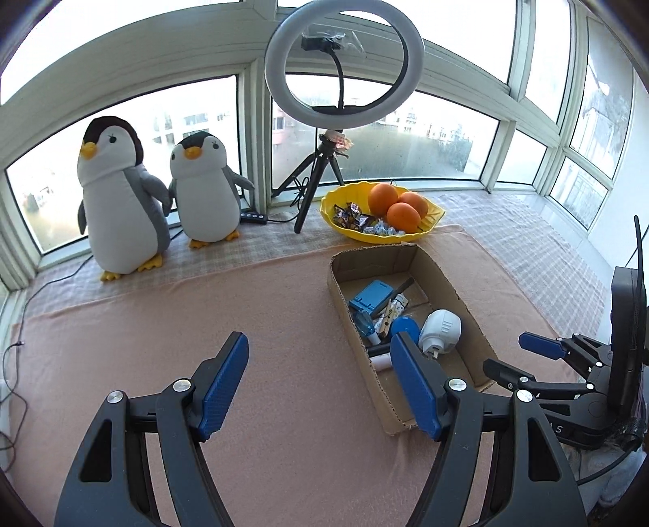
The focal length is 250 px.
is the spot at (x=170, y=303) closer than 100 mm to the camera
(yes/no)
No.
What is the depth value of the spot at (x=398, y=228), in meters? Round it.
Roughly 0.49 m from the viewpoint.
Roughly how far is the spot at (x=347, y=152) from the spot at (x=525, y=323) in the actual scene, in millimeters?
That's roughly 570 mm.
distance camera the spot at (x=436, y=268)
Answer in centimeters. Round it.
That's 37 cm.
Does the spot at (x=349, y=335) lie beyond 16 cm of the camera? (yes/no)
Yes.
